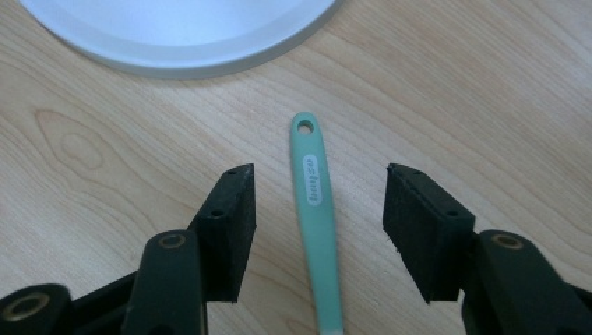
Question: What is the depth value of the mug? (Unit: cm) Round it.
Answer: I can't tell, because I don't see any mug.

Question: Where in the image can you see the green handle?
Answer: column 316, row 210

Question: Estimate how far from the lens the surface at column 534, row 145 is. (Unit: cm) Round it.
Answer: 16cm from the camera.

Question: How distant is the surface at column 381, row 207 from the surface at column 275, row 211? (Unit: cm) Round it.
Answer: 5cm or so.

